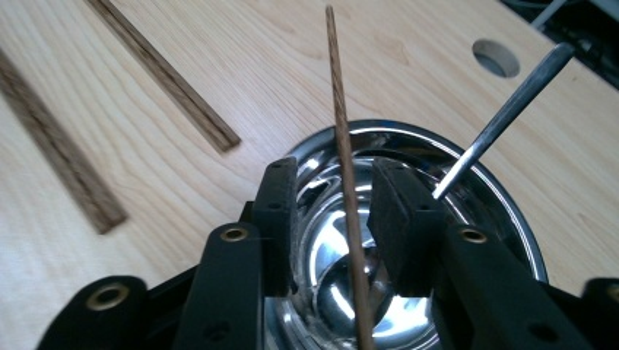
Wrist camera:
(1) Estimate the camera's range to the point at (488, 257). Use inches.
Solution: Approx. 2.6 inches.
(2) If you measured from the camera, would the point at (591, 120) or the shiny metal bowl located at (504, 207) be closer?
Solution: The shiny metal bowl located at (504, 207).
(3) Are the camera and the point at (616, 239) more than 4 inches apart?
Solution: Yes.
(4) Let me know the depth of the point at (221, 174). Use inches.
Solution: Approx. 7.5 inches.
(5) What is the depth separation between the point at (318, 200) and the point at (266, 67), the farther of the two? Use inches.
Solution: Approx. 2.8 inches.
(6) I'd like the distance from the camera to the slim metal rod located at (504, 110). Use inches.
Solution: Approx. 6.3 inches.
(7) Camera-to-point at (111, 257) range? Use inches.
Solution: Approx. 6.3 inches.
